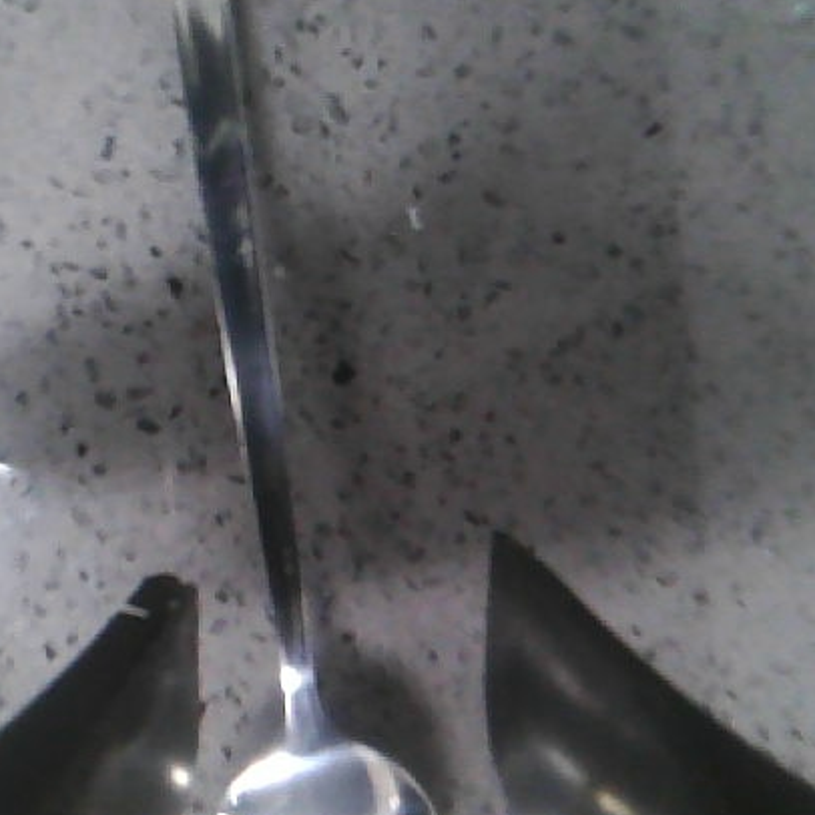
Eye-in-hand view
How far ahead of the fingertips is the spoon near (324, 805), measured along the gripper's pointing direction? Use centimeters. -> 2.8
